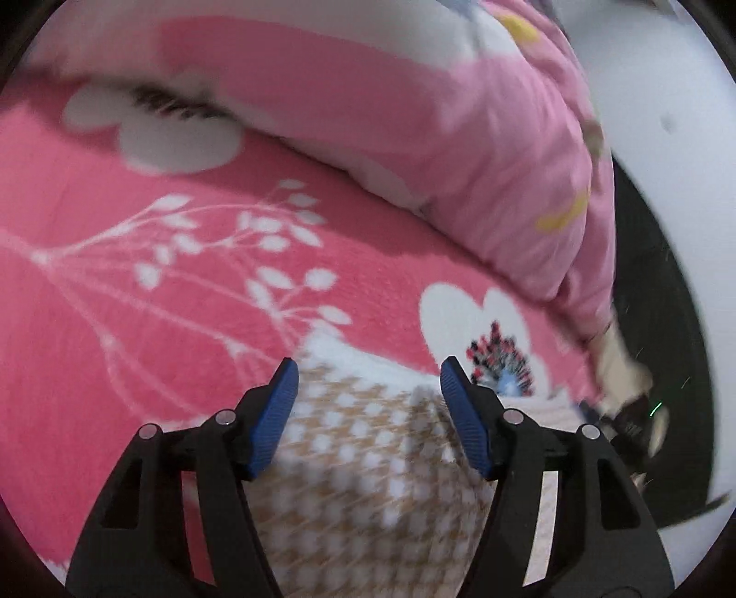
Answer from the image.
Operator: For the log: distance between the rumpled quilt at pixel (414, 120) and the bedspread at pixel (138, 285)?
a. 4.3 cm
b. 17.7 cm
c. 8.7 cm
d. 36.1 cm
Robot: b. 17.7 cm
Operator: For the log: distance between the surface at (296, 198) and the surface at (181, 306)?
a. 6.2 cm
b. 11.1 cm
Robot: b. 11.1 cm
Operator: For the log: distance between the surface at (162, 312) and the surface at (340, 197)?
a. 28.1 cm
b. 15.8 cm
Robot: b. 15.8 cm
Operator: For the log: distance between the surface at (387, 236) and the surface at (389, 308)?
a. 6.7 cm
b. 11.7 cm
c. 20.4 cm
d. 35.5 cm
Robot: a. 6.7 cm
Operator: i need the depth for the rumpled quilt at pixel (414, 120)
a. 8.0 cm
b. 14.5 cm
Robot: b. 14.5 cm
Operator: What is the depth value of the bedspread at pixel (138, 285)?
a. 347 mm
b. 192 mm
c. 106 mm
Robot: c. 106 mm
